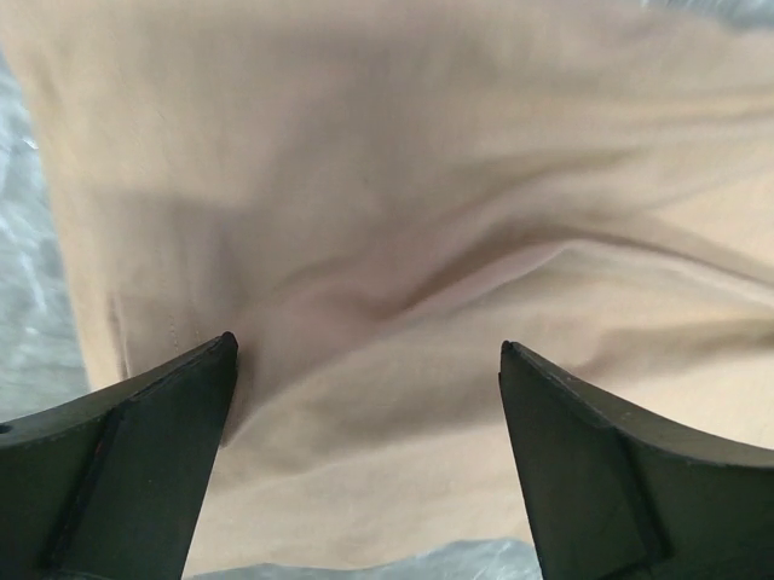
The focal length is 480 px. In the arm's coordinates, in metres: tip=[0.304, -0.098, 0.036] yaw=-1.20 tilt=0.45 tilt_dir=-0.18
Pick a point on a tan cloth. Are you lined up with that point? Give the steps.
Tan cloth: pixel (380, 187)
Where the gripper would land: (355, 317)
Offset right in the picture ≈ 0.010 m
Offset up in the picture ≈ 0.043 m
Picture right, in the arm's axes = (cos(yaw), sin(yaw)) = (cos(-1.20), sin(-1.20)) = (0.362, -0.932)
Picture up, in the arm's axes = (-sin(yaw), cos(yaw)) = (0.932, 0.362)
Move = offset right × picture right + offset up × picture up = 0.010 × (0.362, -0.932) + 0.043 × (0.932, 0.362) = (0.044, 0.006) m
New position = tip + move = (0.304, -0.098) + (0.044, 0.006) = (0.348, -0.092) m
Distance to move = √(0.044² + 0.006²) = 0.044 m
Lined up (within 0.02 m)? 0.044 ≥ 0.02, so no
